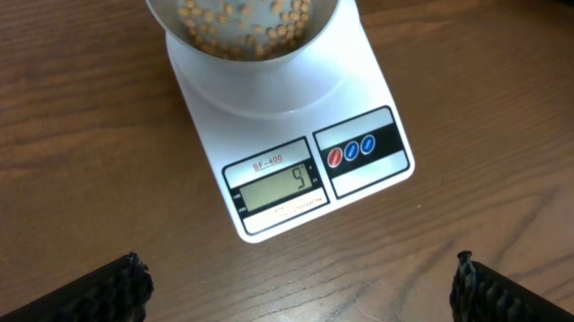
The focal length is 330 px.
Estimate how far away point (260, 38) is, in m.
0.22
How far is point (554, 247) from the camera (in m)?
0.29
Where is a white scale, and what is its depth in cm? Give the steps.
Pixel: (297, 121)
Endpoints: (202, 142), (381, 72)
Span in pixels = sqrt((381 - 202)^2 + (142 - 72)^2) = 192 px
True span: about 15.0 cm
Depth = focal length * true span / span in pixels = 330 * 15.0 / 192 = 25.8 cm
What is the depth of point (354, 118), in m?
0.26
